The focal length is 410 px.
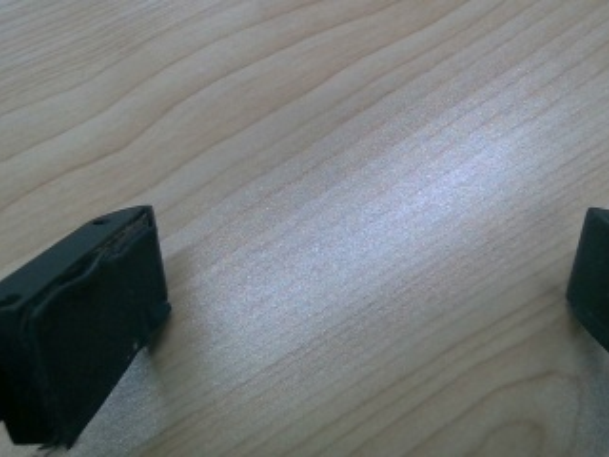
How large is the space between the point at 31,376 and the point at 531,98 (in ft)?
0.430

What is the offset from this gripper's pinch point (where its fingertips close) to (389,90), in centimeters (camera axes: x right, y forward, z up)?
(1.1, 1.2, 3.6)

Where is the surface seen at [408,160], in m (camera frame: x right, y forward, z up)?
(0.028, 0.110, 0.018)

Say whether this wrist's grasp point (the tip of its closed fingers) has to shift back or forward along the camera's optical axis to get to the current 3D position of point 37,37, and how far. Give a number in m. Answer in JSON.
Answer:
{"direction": "forward", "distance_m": 0.027}

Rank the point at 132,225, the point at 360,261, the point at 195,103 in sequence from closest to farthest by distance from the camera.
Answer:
the point at 132,225
the point at 360,261
the point at 195,103

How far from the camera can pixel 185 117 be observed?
119 mm

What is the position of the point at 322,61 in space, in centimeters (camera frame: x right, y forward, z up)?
(0.6, 12.4, 5.0)

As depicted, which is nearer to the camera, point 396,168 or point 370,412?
point 370,412

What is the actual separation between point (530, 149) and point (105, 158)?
11.6 centimetres

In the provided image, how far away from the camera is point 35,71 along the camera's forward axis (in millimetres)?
129

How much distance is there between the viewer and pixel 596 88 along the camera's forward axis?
115mm

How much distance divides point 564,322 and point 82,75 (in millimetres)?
147

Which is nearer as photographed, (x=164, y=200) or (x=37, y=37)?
(x=164, y=200)

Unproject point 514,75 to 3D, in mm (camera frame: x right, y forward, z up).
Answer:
(63, 119, 46)

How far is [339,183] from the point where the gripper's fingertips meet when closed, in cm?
0.9

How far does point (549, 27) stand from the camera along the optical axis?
12.5 centimetres

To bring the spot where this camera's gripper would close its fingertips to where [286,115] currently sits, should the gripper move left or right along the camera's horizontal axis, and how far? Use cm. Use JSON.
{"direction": "left", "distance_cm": 1.9}

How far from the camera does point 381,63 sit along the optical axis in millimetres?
123

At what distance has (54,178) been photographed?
11.4 cm

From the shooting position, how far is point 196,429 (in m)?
0.089

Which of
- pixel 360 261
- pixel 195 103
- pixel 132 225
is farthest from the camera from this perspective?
pixel 195 103

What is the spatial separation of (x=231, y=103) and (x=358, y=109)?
0.036 meters

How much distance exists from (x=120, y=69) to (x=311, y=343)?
9.8 cm

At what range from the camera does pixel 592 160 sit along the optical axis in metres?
0.106

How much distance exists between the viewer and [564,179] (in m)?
0.105

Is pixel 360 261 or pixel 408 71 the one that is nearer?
pixel 360 261
